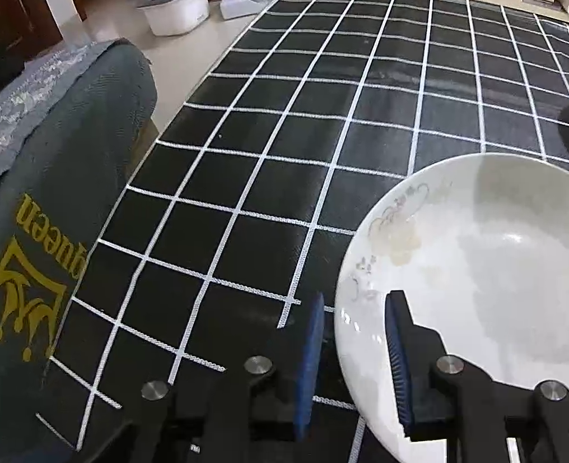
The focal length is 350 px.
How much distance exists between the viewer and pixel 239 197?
0.725ft

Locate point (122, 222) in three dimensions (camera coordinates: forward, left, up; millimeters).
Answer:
(228, 118, 4)

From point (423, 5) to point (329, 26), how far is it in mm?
137

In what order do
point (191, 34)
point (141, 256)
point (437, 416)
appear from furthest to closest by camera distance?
point (191, 34), point (141, 256), point (437, 416)

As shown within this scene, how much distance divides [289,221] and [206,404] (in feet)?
0.469

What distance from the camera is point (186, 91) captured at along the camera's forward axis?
1065 millimetres

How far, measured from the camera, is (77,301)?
203mm

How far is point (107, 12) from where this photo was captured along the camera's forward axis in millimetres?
1966

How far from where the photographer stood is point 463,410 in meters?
0.060

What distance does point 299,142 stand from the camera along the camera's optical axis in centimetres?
23.7

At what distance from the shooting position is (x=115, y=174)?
0.489 m

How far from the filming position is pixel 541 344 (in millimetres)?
133

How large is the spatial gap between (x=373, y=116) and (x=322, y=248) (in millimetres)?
114

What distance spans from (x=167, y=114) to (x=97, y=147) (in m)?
0.633

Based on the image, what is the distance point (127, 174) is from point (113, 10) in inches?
91.68

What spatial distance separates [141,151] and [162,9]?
106.9 cm

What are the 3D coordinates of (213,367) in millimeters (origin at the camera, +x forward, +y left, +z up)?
(167, 39, -70)

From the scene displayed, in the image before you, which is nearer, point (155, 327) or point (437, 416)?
point (437, 416)

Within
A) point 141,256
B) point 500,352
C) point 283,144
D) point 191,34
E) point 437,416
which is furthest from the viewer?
point 191,34

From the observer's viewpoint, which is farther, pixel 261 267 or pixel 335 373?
pixel 261 267

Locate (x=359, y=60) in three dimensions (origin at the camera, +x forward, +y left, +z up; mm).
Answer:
(280, -64, 156)

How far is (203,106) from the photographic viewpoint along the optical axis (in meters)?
0.279
